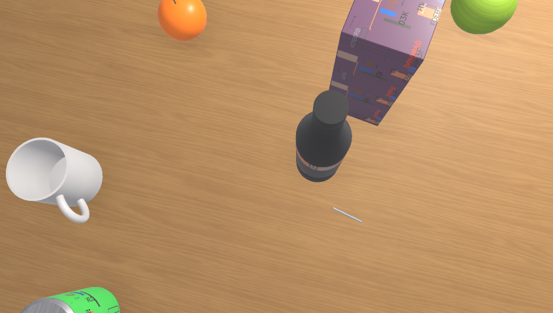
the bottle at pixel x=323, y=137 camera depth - 0.37m.
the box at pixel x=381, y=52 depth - 0.37m.
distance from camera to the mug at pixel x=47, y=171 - 0.56m.
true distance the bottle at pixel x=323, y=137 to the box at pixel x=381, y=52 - 0.10m.
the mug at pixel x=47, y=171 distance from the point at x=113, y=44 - 0.22m.
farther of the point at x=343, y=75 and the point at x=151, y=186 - The point at x=151, y=186.
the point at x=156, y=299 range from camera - 0.52m.
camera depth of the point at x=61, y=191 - 0.48m.
